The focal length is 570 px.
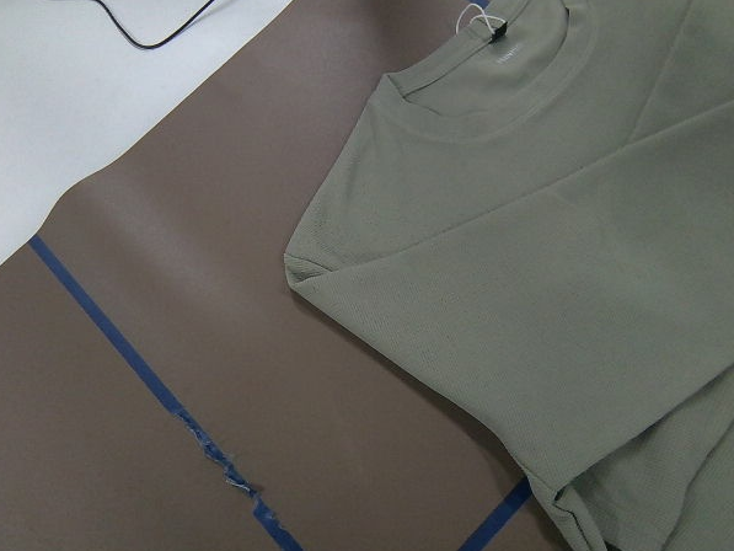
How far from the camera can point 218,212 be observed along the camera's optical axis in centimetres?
44.8

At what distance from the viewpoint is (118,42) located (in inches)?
25.94

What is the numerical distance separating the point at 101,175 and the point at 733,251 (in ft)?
1.568

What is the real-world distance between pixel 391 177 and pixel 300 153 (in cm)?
7.7

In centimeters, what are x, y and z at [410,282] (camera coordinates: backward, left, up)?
(-40.8, -3.1, -0.5)

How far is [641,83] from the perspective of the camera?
0.434 m

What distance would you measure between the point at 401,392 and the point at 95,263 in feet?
0.855

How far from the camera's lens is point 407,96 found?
459 mm

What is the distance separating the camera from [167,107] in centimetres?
61.7

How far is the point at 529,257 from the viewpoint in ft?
1.316

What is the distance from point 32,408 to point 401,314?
280 millimetres

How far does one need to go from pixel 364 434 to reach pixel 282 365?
7.5 centimetres

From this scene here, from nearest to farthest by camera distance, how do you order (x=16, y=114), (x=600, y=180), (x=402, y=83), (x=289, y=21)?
(x=600, y=180)
(x=402, y=83)
(x=289, y=21)
(x=16, y=114)

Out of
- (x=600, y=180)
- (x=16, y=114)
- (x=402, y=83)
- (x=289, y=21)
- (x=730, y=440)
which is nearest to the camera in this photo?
(x=730, y=440)

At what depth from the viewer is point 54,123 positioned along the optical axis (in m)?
0.631

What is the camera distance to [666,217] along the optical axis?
0.397 m

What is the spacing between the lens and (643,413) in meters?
0.353

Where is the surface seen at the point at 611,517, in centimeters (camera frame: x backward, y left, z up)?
(-34.0, -14.6, -14.4)

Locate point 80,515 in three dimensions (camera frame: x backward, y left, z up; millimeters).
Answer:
(-387, 197, -165)

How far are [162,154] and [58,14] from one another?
0.364m

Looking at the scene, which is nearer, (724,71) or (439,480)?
(439,480)

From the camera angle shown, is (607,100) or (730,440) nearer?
(730,440)
